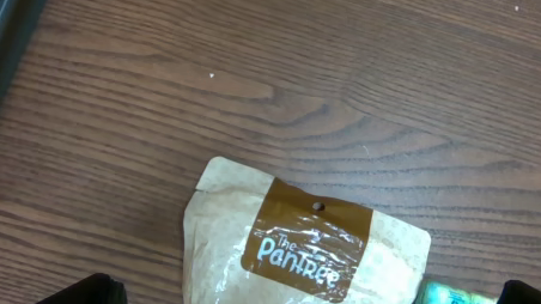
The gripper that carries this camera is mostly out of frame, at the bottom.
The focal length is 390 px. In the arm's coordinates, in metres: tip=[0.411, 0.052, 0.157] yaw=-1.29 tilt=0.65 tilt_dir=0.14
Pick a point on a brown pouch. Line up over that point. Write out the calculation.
Brown pouch: at (296, 279)
Going straight down, the gripper lands at: (281, 259)
Error right in the picture: about 0.009 m
Error up in the picture: about -0.012 m
Picture right, in the arm's axes = (cos(yaw), sin(yaw)) = (cos(-1.29), sin(-1.29)) = (0.277, -0.961)
Picture up, in the arm's axes = (-sin(yaw), cos(yaw)) = (0.961, 0.277)
Move = error right * picture right + error up * picture up = 0.009 * (0.277, -0.961) + (-0.012) * (0.961, 0.277) = (-0.009, -0.012) m
Target = tip + move = (0.411, 0.052) + (-0.009, -0.012) = (0.402, 0.040) m
Length of the move = sqrt((-0.009)^2 + (-0.012)^2) = 0.015 m
Lined up before the move (within 0.02 m)? 0.015 < 0.02, so yes
